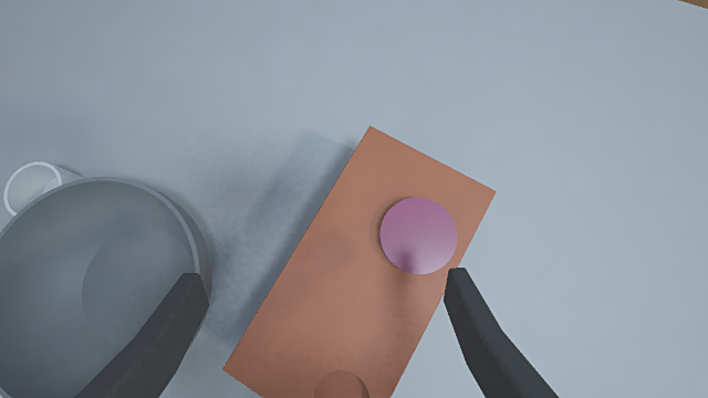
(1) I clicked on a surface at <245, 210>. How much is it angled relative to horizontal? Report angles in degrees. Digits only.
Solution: 0
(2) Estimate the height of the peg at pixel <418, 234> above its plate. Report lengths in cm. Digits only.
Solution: 0.7
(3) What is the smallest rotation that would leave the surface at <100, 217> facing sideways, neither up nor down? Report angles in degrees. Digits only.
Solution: 44
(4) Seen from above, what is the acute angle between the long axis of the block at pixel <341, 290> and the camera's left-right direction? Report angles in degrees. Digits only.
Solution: 60
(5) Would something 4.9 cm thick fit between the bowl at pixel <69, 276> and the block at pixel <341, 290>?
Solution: no
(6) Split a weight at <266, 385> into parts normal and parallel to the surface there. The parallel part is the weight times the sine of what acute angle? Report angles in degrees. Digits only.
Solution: 0
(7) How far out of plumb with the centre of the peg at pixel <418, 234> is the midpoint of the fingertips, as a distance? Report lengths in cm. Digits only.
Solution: 5.5
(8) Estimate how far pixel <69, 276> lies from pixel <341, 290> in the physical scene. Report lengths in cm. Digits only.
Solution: 22.9
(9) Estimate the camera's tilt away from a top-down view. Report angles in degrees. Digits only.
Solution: 12
